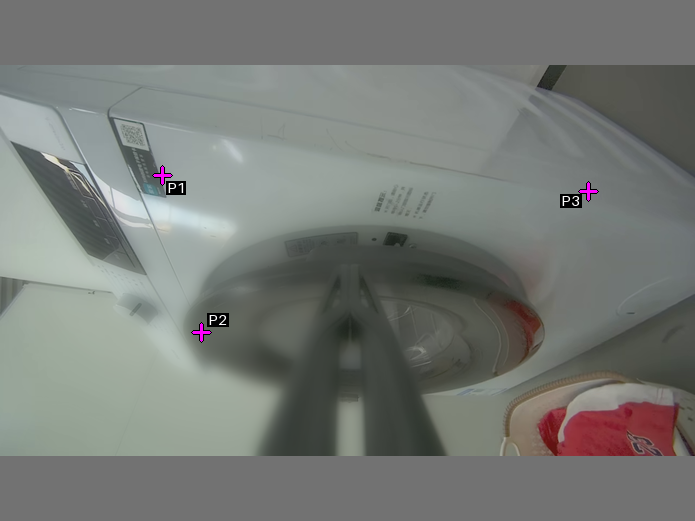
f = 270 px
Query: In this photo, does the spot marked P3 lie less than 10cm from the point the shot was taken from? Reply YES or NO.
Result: NO.
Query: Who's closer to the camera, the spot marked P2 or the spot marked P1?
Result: The spot marked P1.
